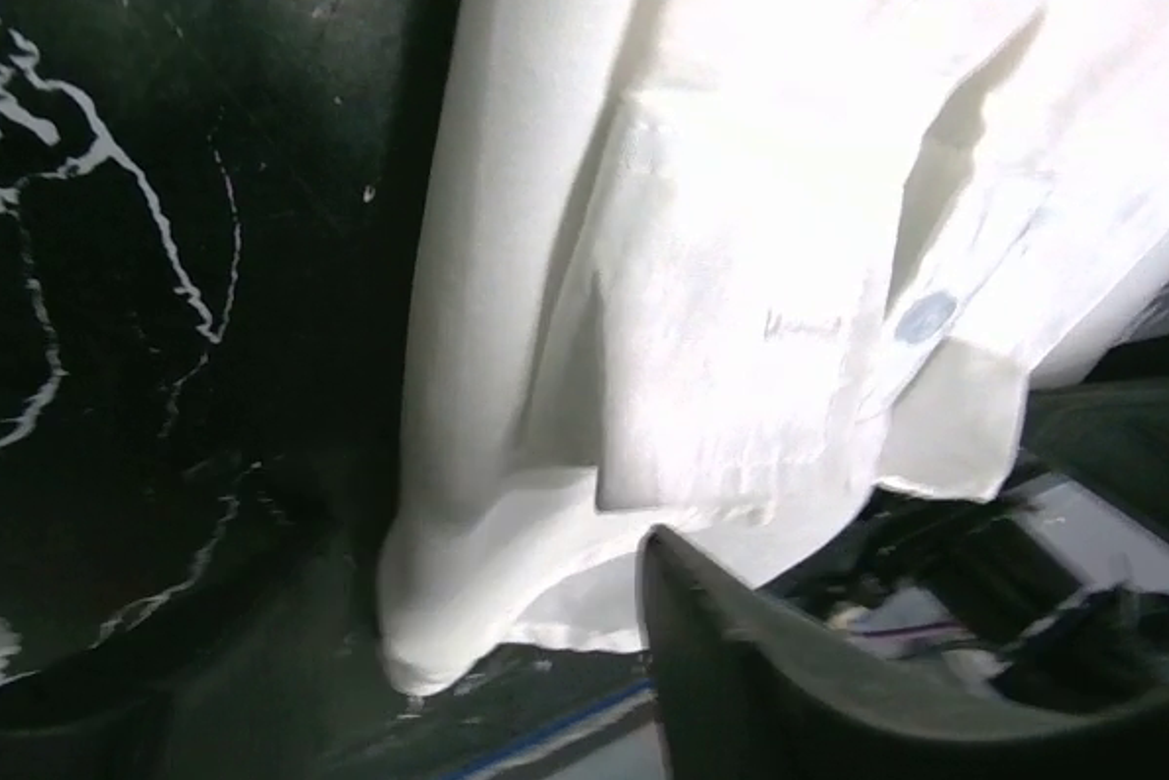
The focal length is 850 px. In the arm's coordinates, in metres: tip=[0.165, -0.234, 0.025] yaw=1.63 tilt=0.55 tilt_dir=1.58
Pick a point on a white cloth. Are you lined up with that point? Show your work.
White cloth: at (820, 171)
Spot straight below the gripper: (488, 535)
Offset right in the image ≈ 0.056 m
Offset up in the image ≈ 0.056 m
Image right, in the arm's axes = (cos(yaw), sin(yaw)) = (cos(1.63), sin(1.63)) = (-0.059, 0.998)
Image up, in the arm's axes = (-sin(yaw), cos(yaw)) = (-0.998, -0.059)
Move = offset right × image right + offset up × image up = 0.056 × (-0.059, 0.998) + 0.056 × (-0.998, -0.059) = (-0.059, 0.053) m
Target = tip + move = (0.165, -0.234) + (-0.059, 0.053) = (0.106, -0.181) m
Distance to move = √((-0.059)² + 0.053²) = 0.079 m
Lined up (within 0.02 m)? 0.079 ≥ 0.02, so no
